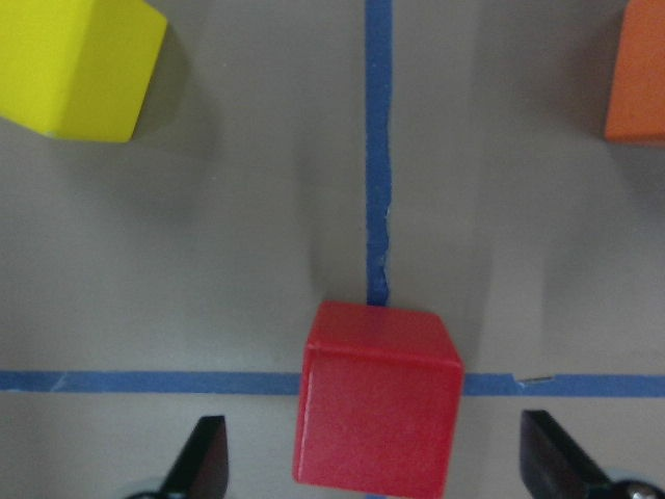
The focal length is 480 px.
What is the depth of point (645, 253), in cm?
18.6
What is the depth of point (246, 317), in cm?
20.2
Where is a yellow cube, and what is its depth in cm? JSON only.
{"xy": [77, 57], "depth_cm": 13.8}
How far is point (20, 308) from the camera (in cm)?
20.8
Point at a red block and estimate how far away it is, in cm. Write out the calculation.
Pixel: (384, 369)
Opposite edges: (301, 390), (456, 410)
Size in the image = sqrt((456 - 301)^2 + (410 - 390)^2) = 156 px
True size: about 4.9 cm
Depth = focal length * true size / size in the image = 480 * 4.9 / 156 = 15.1 cm
